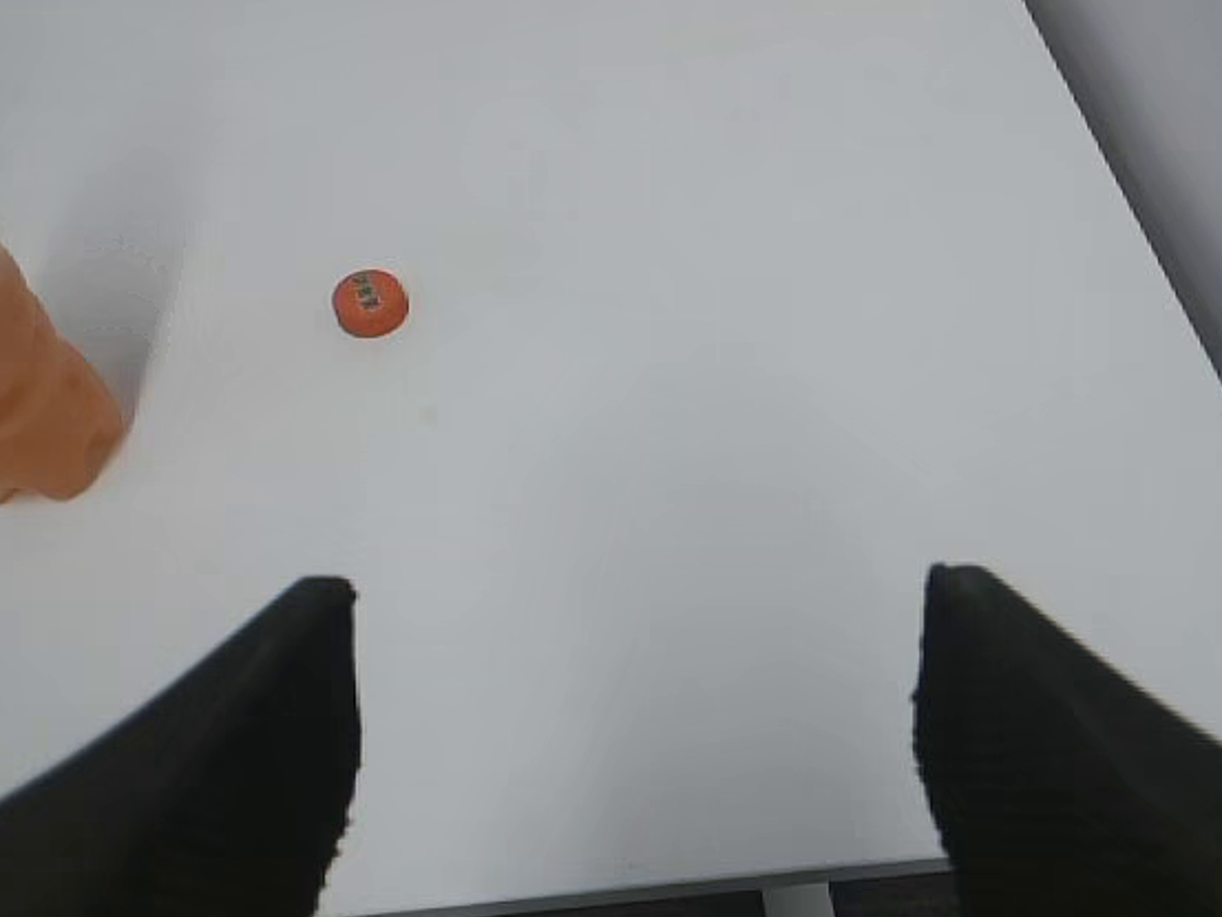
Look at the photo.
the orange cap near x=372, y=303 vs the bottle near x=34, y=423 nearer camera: bottle
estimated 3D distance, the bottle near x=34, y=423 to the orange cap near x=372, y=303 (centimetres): 13.2
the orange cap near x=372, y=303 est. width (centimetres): 3.0
